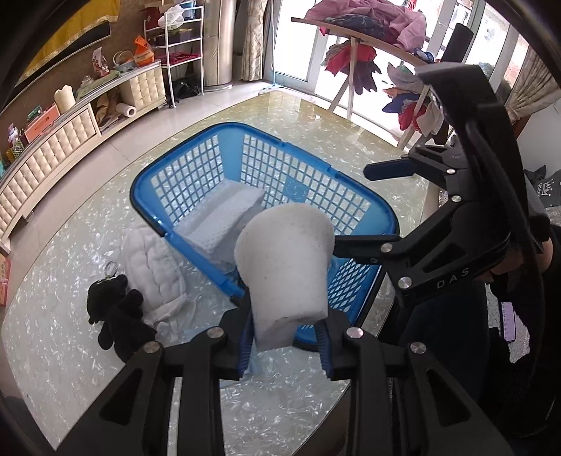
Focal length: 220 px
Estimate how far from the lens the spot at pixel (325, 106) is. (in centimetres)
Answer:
153
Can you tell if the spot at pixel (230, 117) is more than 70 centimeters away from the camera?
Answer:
No
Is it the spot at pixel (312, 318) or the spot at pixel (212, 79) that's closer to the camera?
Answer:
spot at pixel (312, 318)
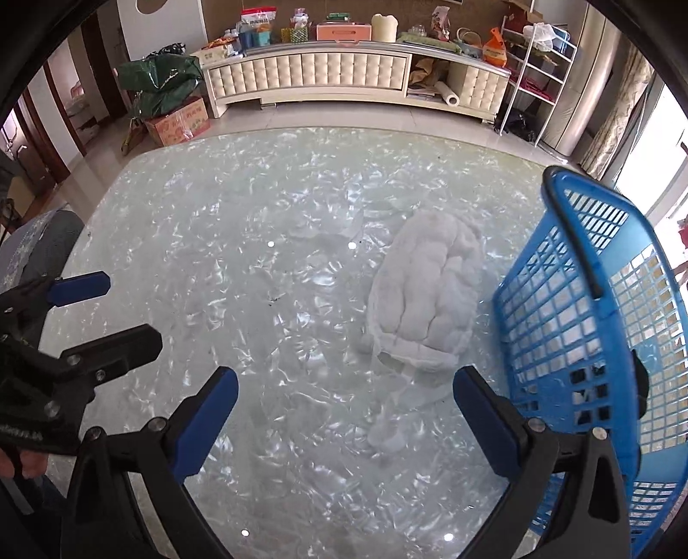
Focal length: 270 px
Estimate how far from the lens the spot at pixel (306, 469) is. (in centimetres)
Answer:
15
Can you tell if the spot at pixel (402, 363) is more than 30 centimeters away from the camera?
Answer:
No
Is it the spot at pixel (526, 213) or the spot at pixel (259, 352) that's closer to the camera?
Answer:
spot at pixel (259, 352)
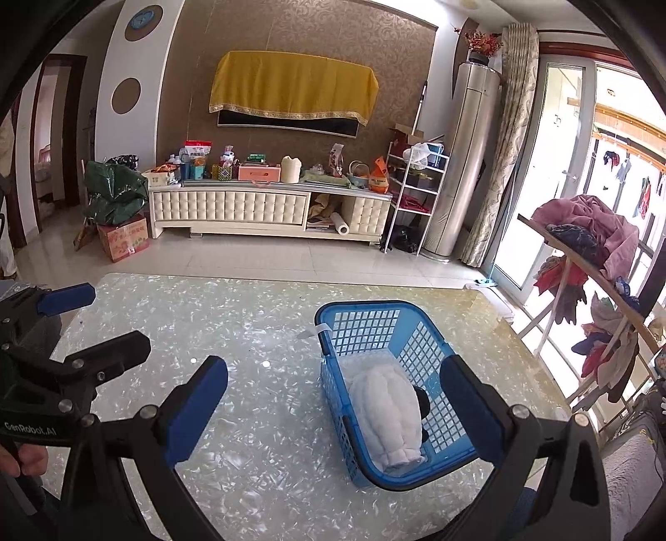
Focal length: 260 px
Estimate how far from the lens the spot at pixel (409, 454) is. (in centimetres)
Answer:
22
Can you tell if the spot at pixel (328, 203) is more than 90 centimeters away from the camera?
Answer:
Yes
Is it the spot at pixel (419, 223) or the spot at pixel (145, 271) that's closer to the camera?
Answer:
spot at pixel (145, 271)
